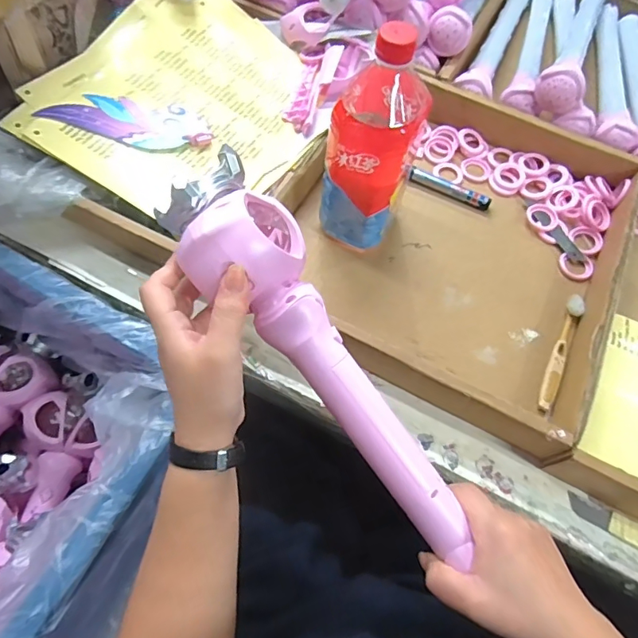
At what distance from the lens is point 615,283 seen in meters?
0.477

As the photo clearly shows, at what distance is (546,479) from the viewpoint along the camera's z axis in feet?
1.444

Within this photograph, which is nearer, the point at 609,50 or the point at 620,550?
the point at 620,550

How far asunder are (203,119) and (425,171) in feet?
0.882

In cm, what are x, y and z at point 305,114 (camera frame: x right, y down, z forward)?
(-1.6, -23.8, 55.9)

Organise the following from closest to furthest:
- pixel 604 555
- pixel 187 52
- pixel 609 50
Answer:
pixel 604 555
pixel 187 52
pixel 609 50

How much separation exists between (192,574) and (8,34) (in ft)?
1.728

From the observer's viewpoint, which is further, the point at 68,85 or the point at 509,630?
the point at 68,85

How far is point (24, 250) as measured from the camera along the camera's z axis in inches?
19.80

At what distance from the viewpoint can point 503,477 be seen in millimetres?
439

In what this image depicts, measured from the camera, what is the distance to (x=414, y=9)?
1.928 feet

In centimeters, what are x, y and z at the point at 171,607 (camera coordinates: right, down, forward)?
(-9.4, 18.3, 30.5)

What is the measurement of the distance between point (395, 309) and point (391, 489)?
208 mm

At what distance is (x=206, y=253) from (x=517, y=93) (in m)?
0.501

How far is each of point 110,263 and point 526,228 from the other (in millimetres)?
471

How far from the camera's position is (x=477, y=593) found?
31.8 cm

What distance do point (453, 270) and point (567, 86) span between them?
0.861 ft

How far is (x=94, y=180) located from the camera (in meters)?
0.481

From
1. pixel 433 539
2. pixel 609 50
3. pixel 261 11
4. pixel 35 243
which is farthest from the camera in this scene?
pixel 609 50

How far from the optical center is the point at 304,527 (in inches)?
19.15

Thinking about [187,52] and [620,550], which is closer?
[620,550]

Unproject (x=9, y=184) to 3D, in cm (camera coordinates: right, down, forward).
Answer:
(-29.7, -13.0, 46.0)

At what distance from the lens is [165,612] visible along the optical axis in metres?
0.305
